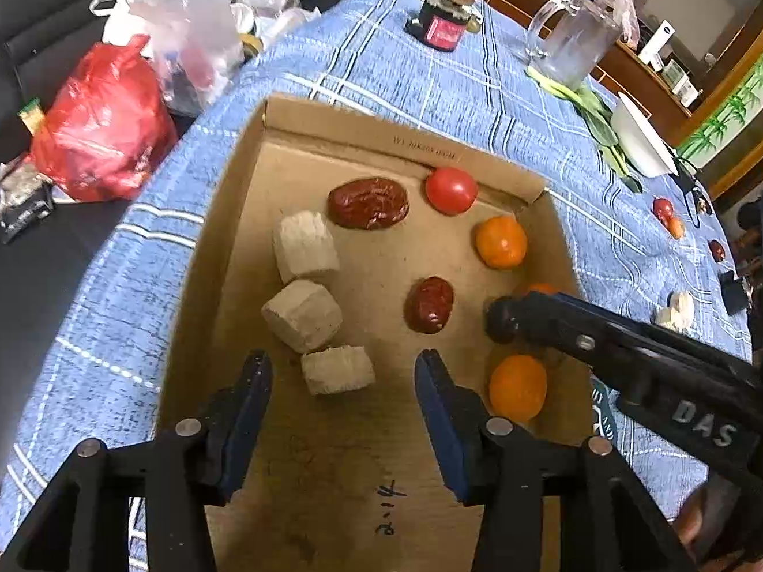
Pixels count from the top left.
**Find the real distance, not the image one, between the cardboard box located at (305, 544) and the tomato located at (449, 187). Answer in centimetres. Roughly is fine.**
Roughly 21 cm.

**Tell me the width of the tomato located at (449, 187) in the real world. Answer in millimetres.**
Maybe 32 mm.

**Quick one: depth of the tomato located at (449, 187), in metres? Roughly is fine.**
About 0.21 m.

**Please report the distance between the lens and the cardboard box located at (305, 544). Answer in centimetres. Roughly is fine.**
Its depth is about 12 cm.

